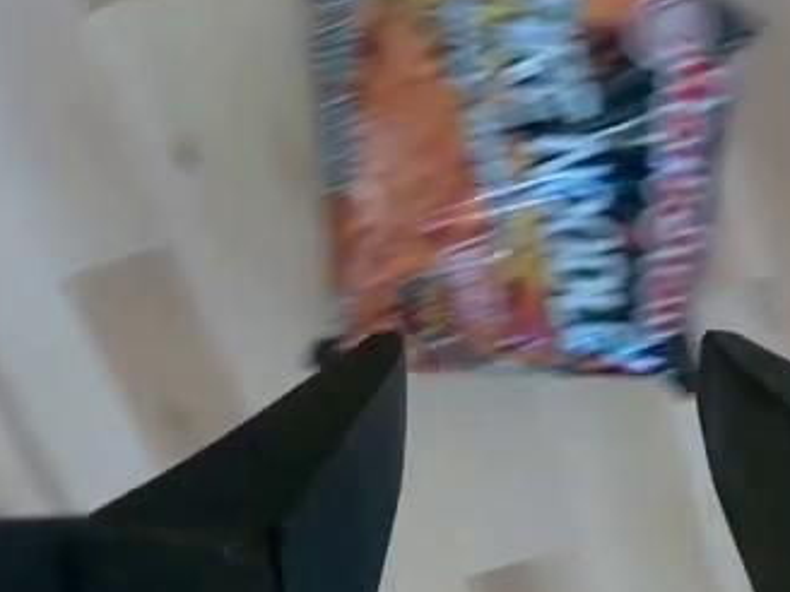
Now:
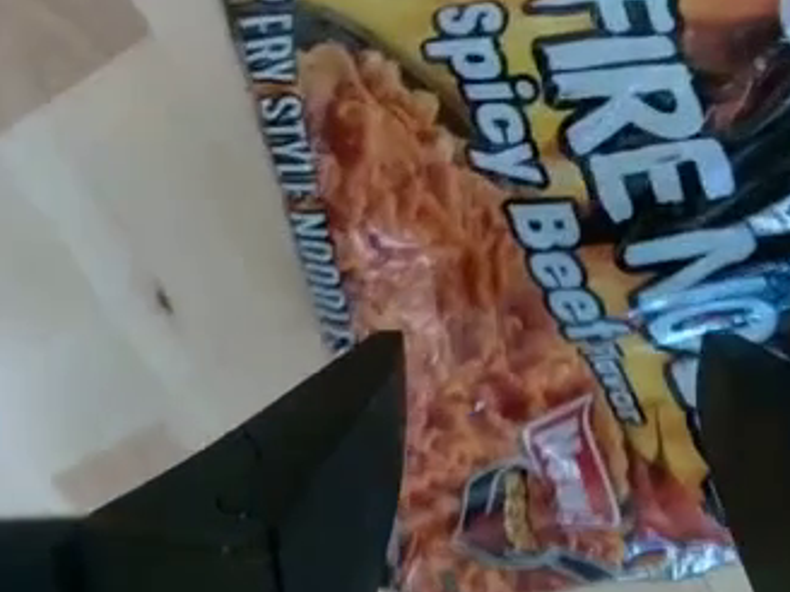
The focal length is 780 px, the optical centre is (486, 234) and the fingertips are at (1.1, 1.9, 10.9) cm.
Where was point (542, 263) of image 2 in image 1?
[473, 144]
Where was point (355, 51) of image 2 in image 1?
[391, 2]
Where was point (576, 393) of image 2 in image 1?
[481, 231]
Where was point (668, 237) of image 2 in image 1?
[552, 136]
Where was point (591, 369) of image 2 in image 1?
[492, 216]
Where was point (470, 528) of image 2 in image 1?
[400, 315]
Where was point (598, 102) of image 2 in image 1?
[522, 58]
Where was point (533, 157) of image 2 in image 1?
[481, 82]
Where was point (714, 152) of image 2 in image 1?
[585, 93]
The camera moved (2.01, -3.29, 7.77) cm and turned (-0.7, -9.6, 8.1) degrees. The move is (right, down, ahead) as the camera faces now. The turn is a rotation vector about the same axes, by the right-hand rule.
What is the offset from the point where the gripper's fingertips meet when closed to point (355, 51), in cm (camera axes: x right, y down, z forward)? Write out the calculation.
Match in image 1: (391, 2)
Lens distortion: small
With the camera's turn undone = (391, 2) rotated by (0.7, 9.6, -8.1) degrees = (489, 0)
Shift in x = 489 - 355 = 134 px
Pixels from centre = 489 - 486 = 3 px
Depth = (focal length * move right - pixels from centre * move ahead) / shift = (780 * 2.01 - 3 * 7.77) / 134 = (1567.8 - 23.31) / 134 = 1544.49 / 134 = 11.5 cm
Right of the camera = (x - centre x) * depth / focal length = (355 - 486) * 11.5 / 780 = -1.9 cm
Down from the camera = (y - centre y) * depth / focal length = (51 - 234) * 11.5 / 780 = -2.7 cm
Offset = (right, down, depth) - fingertips = (-1.9, -2.7, 11.5) - (1.1, 1.9, 10.9) = (-3.0, -4.6, 0.6) cm
Would closing now pinch that exact spot? no
